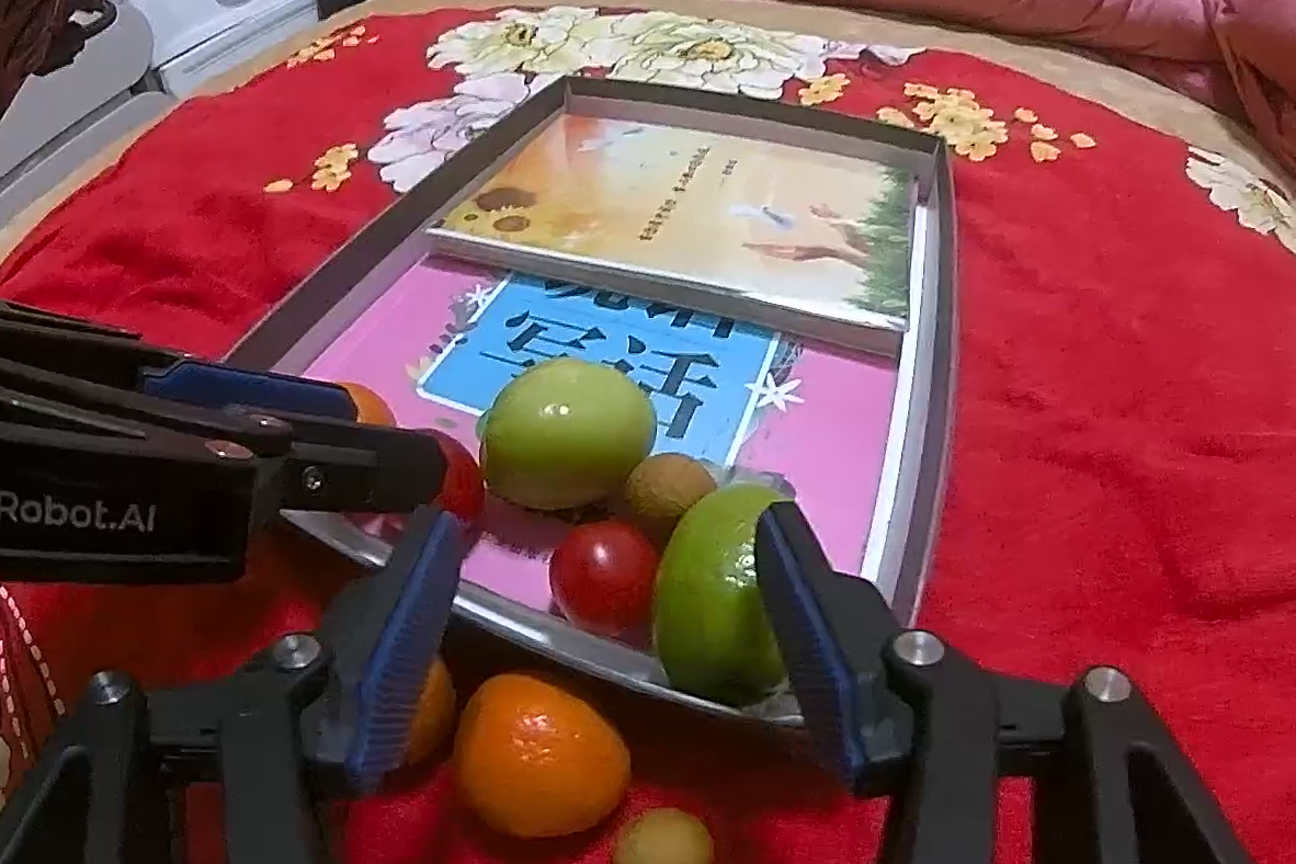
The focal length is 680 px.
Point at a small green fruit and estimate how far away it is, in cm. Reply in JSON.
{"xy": [567, 430], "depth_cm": 17.8}
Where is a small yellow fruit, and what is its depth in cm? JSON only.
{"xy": [664, 851], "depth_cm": 11.4}
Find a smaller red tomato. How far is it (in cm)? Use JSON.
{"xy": [604, 564], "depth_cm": 15.7}
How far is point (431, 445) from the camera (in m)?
0.144
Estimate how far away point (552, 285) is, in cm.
27.5
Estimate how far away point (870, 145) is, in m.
0.330
